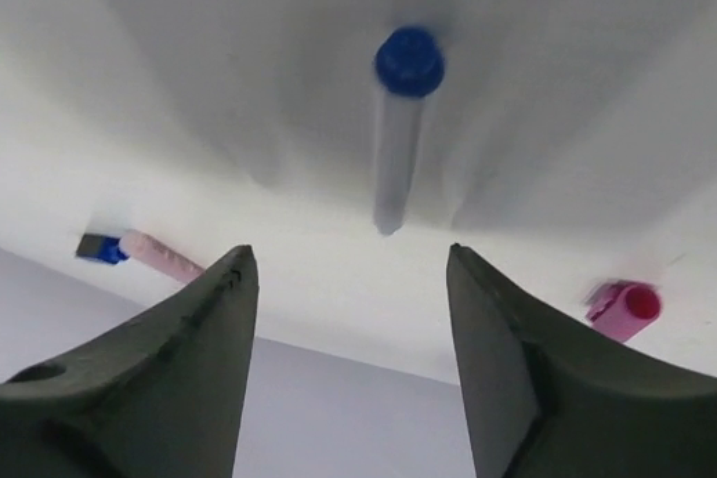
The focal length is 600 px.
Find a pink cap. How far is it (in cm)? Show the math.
Location: (626, 304)
Edge pixels: (607, 285), (640, 329)
Size in the image = √((640 − 607)² + (329 − 285)²) = 55 px
True size ≈ 1.4 cm
Depth = focal length × true size / size in the image = 600 × 1.4 / 55 = 15.3 cm
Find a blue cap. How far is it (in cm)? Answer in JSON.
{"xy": [406, 62], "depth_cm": 8.0}
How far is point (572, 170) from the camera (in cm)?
10.9
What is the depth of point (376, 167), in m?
0.127
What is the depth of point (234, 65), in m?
0.102
